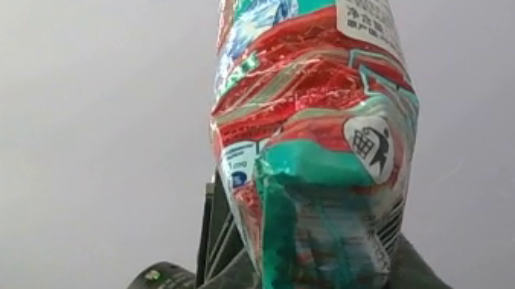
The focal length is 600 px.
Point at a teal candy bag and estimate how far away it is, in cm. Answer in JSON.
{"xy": [316, 113], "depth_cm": 9.8}
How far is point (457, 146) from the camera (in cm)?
84.1
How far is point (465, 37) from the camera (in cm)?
85.7
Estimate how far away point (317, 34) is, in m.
0.11
